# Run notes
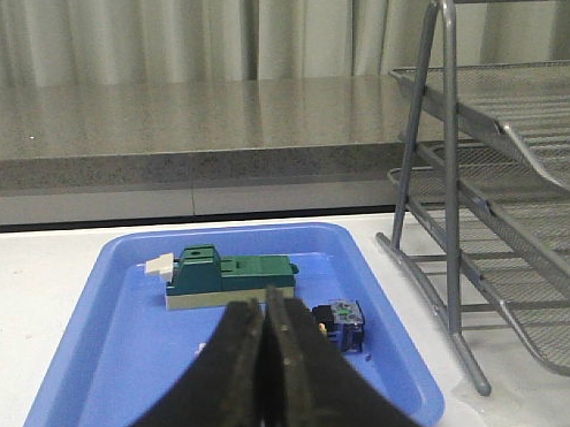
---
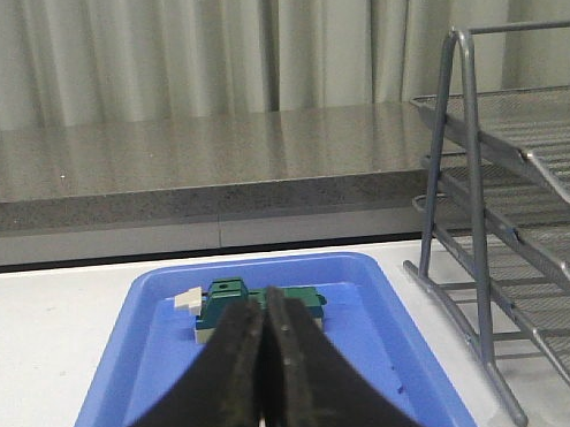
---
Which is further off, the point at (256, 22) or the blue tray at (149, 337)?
In this photo, of the point at (256, 22) and the blue tray at (149, 337), the more distant one is the point at (256, 22).

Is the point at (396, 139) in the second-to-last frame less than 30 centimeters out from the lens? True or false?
false

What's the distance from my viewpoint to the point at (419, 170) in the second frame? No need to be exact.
The image puts the point at (419, 170) in the second frame at a depth of 71 centimeters.

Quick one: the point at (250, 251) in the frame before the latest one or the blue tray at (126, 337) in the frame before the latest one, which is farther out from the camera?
Of the two, the blue tray at (126, 337) in the frame before the latest one and the point at (250, 251) in the frame before the latest one, the farther is the point at (250, 251) in the frame before the latest one.

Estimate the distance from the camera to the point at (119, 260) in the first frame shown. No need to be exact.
The camera sees the point at (119, 260) in the first frame shown at a depth of 58 centimeters.

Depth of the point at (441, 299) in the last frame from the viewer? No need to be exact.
Measured from the camera, the point at (441, 299) in the last frame is 55 centimeters away.

